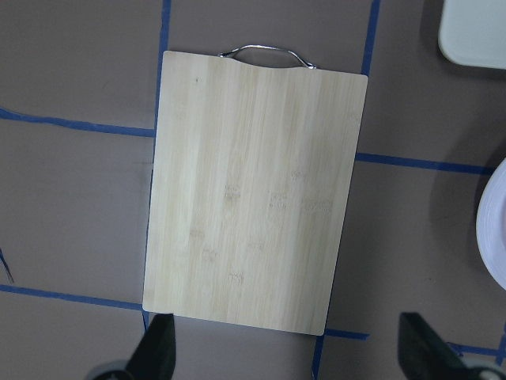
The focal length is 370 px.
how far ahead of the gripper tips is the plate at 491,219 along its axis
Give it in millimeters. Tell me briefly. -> Around 269 millimeters forward.
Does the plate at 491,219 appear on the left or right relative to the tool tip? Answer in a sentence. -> That's right.
